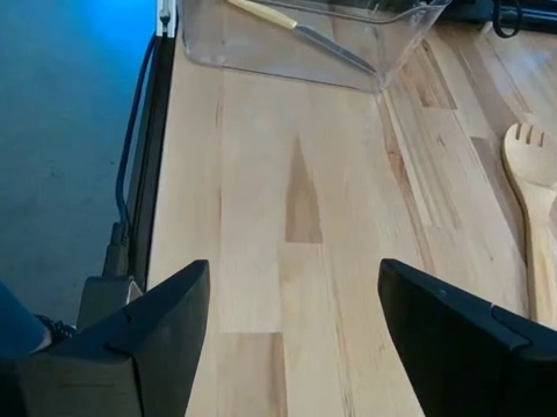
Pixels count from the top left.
Operator: What distance separates the knife at pixel (333, 48) from the camera? Round it.
Robot: Approximately 17 inches.
Operator: To center the knife at pixel (333, 48) on the gripper's axis, what sideways and vertical motion is required? Round it.
Robot: 3 inches right and 3 inches up.
Operator: Fingertips: closer than 30 inches to the wooden spoon? Return a boolean.
Robot: True
Operator: How far ahead of the fingertips, in the direction they point, is the labelled wooden handle at pixel (542, 284)? Round it.
Robot: The labelled wooden handle at pixel (542, 284): 7 inches.
Operator: What lateral offset separates the labelled wooden handle at pixel (542, 284) from the gripper's fingertips? Round it.
Robot: From here, 9 inches right.
